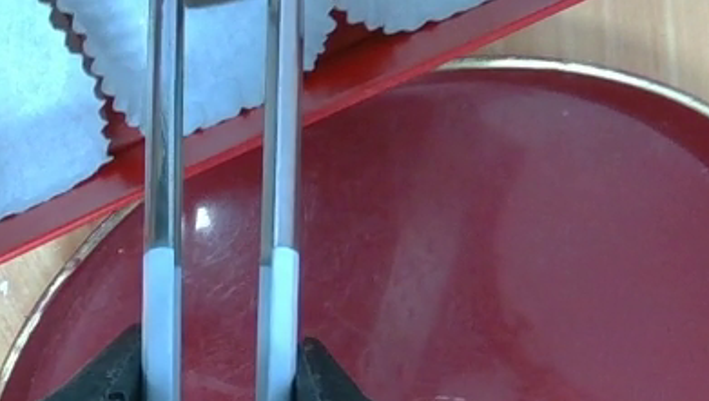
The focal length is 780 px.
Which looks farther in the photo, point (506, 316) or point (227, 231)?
point (506, 316)

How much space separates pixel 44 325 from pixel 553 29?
172 mm

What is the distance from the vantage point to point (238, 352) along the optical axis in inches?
9.60

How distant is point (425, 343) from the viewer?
10.24 inches

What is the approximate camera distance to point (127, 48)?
19.9cm

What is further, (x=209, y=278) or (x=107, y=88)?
(x=209, y=278)

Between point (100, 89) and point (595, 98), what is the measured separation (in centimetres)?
14.3

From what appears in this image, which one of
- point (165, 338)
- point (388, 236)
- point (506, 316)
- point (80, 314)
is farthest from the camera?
point (506, 316)

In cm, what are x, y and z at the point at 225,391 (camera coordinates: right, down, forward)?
(-4.2, 6.2, 24.7)

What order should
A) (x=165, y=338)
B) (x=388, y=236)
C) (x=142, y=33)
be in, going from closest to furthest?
(x=165, y=338) → (x=142, y=33) → (x=388, y=236)

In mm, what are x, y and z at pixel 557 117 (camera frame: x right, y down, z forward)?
(60, -25, 246)

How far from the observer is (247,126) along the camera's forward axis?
19.6 cm

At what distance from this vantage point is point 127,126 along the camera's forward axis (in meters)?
0.202

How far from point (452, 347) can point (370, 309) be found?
0.109 ft

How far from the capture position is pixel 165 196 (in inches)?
4.87

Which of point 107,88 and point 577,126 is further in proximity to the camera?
point 577,126

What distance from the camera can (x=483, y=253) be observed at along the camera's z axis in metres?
0.255

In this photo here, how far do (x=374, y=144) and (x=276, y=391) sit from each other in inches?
5.05

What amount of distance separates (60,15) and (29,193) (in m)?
0.047

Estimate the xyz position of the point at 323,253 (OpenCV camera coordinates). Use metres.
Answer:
(-0.010, 0.016, 0.241)

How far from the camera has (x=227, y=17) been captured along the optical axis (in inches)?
7.99

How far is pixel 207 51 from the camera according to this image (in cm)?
20.4

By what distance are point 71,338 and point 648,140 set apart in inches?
7.41
